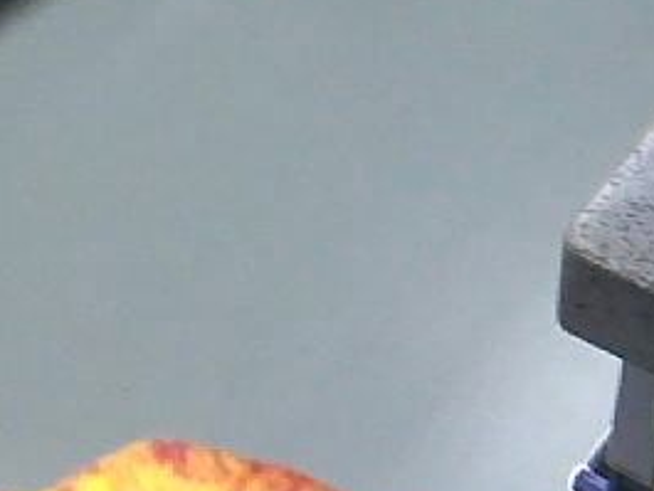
Q: Does the surface at (376, 77) fall at a range of less than 2.7 ft from the camera?
A: No.
Q: How much distance separates the camera from the surface at (220, 154), in feet? Number only.
A: 5.3
Q: Give the depth of the surface at (497, 225) relative to the camera. In feet, please. Number only.
A: 4.9
Q: between the surface at (16, 270) and the surface at (440, 462) which is further from camera
A: surface at (16, 270)
Q: Could you estimate how far the surface at (507, 252) is from the camera, in feet? Number only.
A: 4.8
